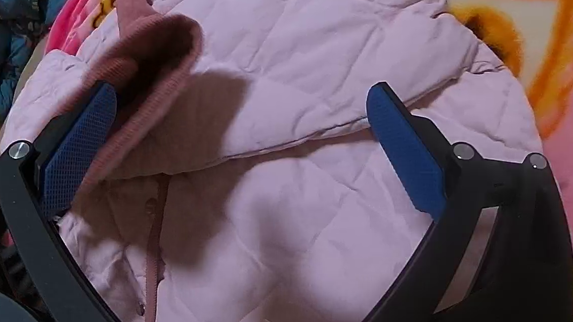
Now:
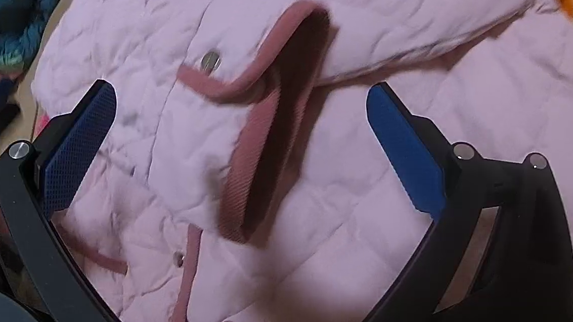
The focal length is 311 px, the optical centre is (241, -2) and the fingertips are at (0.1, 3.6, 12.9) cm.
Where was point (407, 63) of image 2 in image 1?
[333, 137]
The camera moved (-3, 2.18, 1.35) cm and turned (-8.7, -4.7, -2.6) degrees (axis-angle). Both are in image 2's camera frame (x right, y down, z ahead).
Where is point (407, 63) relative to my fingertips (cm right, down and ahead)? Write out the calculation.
Match in image 1: (333, 137)
Lens distortion: too large to triangulate
Depth by eye ≈ 15.9 cm
Right of the camera ≈ 9.6 cm
Down from the camera ≈ 3.7 cm
Offset = (right, down, depth) - fingertips = (9.6, 3.7, 15.9) - (0.1, 3.6, 12.9) = (9.5, 0.1, 3.0) cm
If I closed now, would that point be between the fingertips? no
